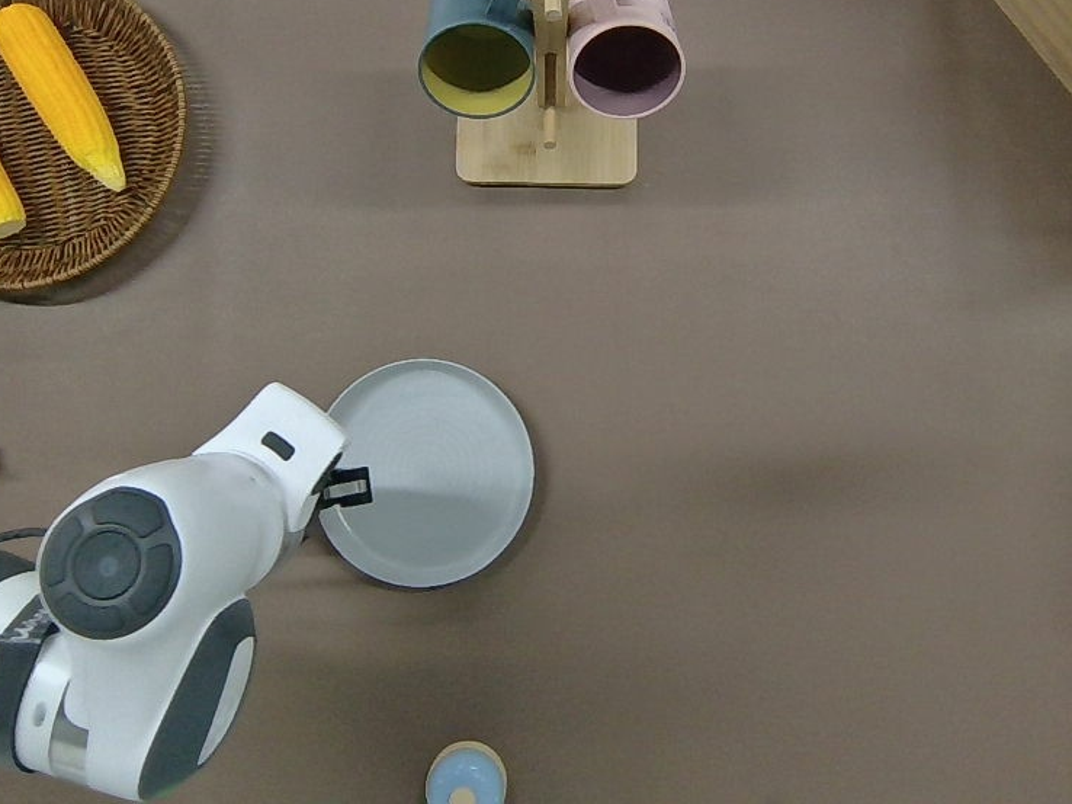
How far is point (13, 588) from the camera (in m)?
0.543
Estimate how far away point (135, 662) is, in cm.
49.1
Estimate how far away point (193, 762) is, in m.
0.525
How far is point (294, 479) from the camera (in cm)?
62.7
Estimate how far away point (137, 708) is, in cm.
50.2
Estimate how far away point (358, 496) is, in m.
0.749
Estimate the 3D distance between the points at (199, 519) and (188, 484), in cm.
2.3
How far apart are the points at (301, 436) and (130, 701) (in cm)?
18.1
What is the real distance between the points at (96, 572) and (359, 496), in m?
0.275
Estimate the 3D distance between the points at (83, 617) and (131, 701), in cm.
5.6
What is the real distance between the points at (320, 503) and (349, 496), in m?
0.050
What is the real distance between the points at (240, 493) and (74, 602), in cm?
10.3
